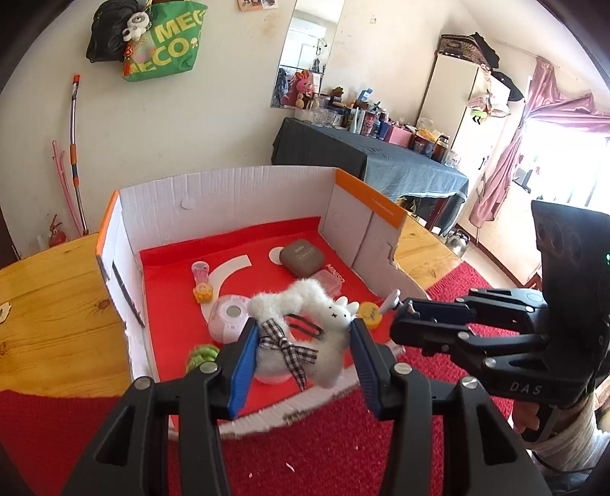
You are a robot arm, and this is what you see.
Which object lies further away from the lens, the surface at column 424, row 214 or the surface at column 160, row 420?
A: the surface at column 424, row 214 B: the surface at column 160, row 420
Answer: A
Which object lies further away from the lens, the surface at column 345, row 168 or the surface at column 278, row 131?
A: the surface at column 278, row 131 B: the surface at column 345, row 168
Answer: A
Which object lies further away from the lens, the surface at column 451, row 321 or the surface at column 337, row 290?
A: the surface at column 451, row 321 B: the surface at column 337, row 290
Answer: B
